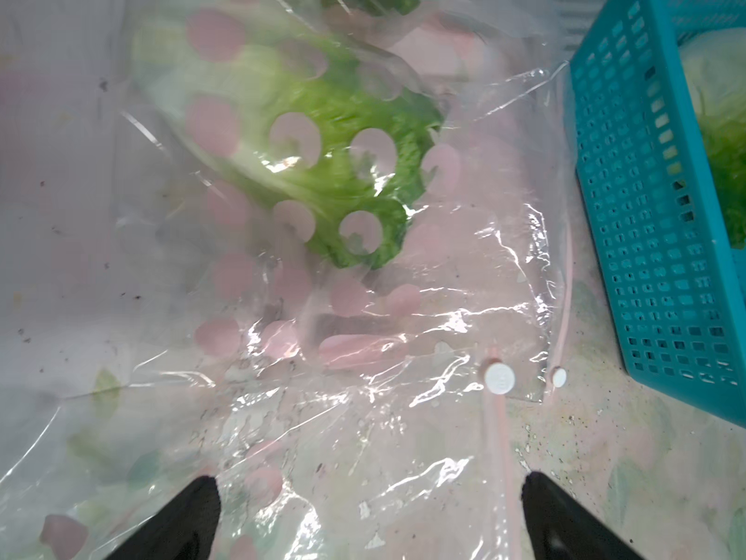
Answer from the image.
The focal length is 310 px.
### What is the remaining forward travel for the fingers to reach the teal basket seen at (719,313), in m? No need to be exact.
0.11 meters

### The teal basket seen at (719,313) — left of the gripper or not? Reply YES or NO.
NO

